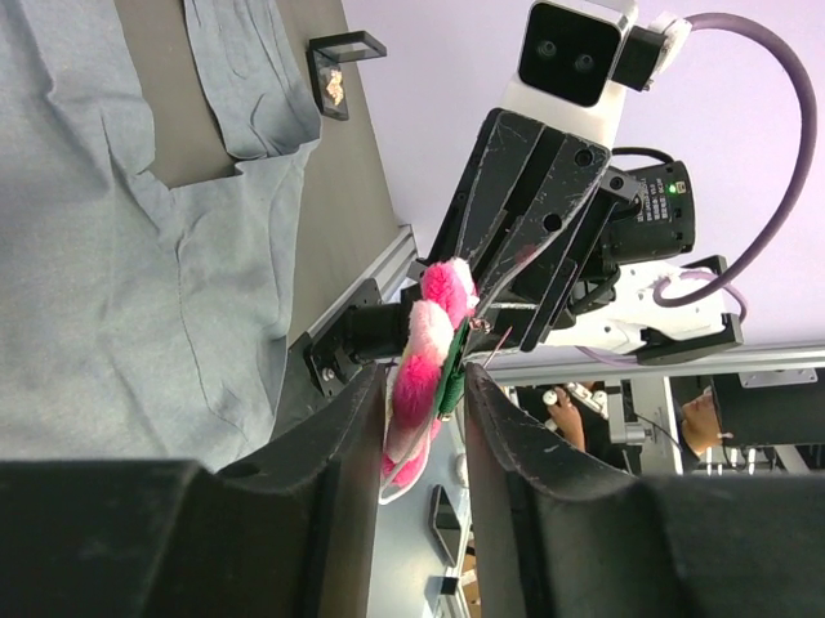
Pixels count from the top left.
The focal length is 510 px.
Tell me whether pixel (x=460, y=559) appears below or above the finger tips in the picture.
below

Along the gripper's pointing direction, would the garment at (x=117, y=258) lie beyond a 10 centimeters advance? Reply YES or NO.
YES

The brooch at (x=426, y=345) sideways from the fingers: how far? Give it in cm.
right by 0.1 centimeters

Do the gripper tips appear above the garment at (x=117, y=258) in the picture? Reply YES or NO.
NO

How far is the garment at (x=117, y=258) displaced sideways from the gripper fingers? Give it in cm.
left by 18.3 centimeters

